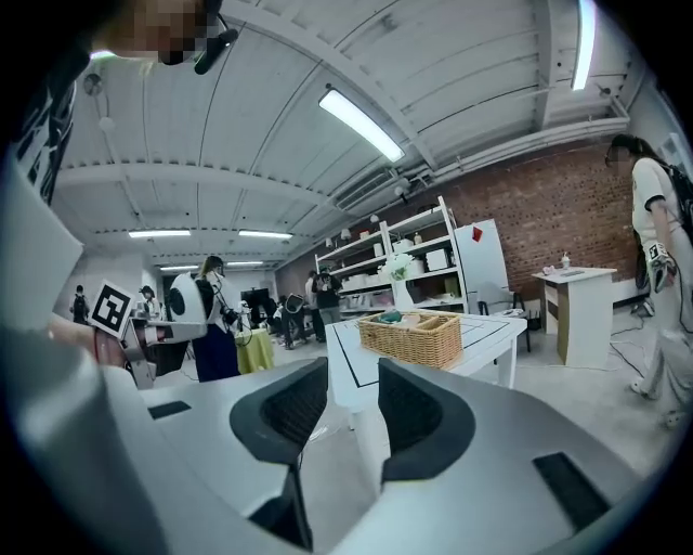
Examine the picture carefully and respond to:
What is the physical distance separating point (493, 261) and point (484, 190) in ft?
4.381

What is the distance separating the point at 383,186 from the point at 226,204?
2.904 metres

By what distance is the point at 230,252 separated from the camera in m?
4.638

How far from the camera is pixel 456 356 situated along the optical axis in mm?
323

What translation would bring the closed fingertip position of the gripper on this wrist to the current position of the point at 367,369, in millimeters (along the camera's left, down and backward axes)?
(-52, 171, -271)

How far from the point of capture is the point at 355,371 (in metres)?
0.378

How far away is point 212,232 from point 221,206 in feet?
3.840

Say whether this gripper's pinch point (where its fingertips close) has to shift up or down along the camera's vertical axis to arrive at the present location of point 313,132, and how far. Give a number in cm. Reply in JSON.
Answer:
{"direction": "up", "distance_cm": 184.9}

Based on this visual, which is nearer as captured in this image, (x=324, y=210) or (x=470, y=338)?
(x=470, y=338)

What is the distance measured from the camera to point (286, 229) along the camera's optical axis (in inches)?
164.52

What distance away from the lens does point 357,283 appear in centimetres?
308.6

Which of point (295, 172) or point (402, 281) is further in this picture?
point (295, 172)

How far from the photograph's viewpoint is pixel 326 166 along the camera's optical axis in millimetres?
2244

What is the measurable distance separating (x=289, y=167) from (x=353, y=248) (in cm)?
192.3

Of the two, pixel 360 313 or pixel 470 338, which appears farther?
pixel 360 313

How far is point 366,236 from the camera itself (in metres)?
2.908

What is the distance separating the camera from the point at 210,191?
2.024 metres

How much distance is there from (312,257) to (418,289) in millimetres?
3730

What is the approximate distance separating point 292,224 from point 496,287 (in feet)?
14.095

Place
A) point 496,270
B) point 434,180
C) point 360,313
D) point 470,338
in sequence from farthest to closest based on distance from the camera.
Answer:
1. point 360,313
2. point 434,180
3. point 496,270
4. point 470,338

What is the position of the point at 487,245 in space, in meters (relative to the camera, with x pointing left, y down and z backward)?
(-1.689, -0.416, -1.629)

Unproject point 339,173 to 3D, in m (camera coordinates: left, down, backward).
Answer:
(0.169, -1.783, -2.481)

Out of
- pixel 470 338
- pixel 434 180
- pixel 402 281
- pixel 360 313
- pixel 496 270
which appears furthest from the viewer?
pixel 360 313

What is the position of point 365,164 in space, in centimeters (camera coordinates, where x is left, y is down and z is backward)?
(-25.9, -186.7, -232.4)

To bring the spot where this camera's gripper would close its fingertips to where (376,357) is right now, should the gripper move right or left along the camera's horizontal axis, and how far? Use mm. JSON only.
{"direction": "right", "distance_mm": 84}

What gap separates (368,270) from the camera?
3.662 meters

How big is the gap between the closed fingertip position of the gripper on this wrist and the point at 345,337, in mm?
618
